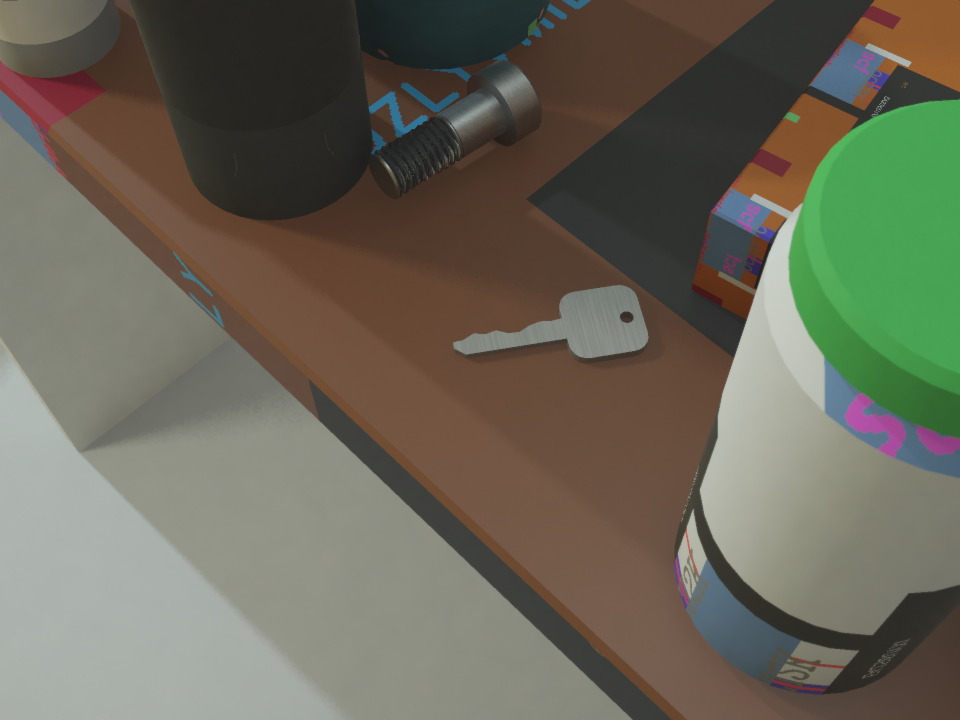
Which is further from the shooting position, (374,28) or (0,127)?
(0,127)

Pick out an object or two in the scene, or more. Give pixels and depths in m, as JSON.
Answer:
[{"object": "key", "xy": [576, 327], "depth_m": 0.334}]

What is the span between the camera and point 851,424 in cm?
18.1

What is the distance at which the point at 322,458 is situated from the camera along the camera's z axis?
1081 mm

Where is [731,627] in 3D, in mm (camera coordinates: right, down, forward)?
(57, 61, 265)

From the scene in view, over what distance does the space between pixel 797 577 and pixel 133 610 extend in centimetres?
87.8

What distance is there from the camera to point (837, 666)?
25.7cm

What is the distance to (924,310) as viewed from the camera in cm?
16.9

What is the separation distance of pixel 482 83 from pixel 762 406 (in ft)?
0.622

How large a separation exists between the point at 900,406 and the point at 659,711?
138 millimetres

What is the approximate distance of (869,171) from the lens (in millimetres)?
182

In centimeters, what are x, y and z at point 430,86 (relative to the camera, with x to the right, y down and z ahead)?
(-1.6, -9.1, 38.8)

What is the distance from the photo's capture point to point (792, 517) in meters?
0.211

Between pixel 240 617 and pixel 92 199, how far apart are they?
67.2 cm

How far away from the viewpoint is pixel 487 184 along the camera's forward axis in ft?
1.200

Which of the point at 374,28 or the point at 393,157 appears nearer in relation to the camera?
the point at 393,157

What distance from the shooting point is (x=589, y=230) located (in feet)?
1.168

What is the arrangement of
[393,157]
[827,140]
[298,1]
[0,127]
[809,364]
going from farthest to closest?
[0,127] > [393,157] > [827,140] > [298,1] > [809,364]
